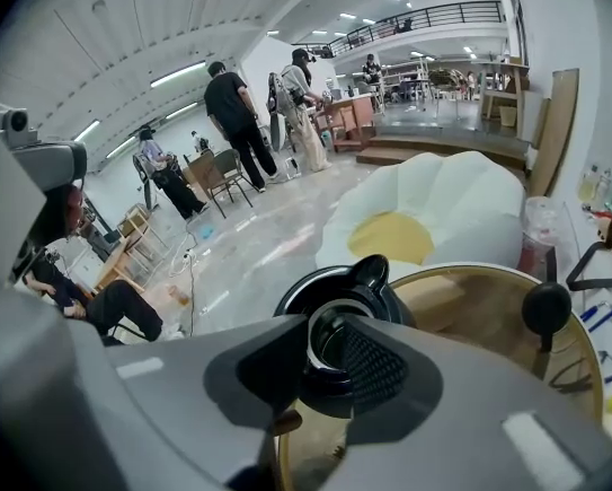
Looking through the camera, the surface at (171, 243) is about 2.199 m away.
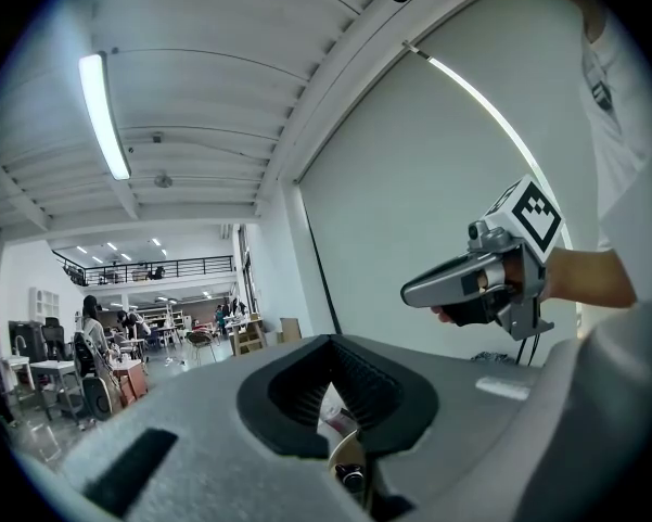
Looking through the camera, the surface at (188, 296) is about 4.371 m away.
